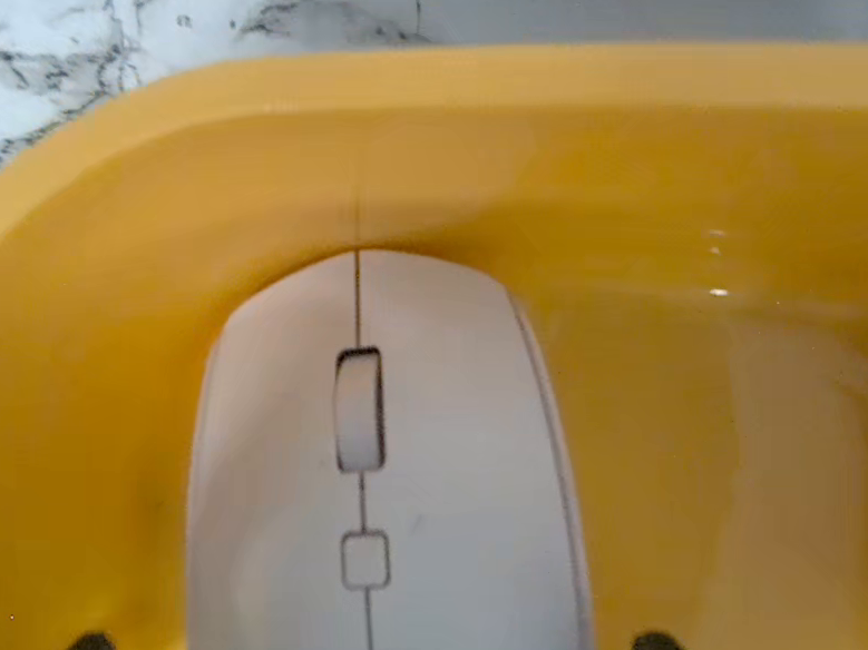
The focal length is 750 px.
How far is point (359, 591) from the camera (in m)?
0.097
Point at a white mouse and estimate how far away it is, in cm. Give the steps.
Location: (388, 604)
Endpoints: (186, 613), (588, 592)
Size in pixels = √((588 - 186)² + (613 - 592)²) = 403 px
True size ≈ 5.4 cm
Distance = focal length · true size / size in pixels = 750 · 5.4 / 403 = 10.0 cm
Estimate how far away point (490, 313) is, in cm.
10.7
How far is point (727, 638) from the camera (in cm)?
12.0
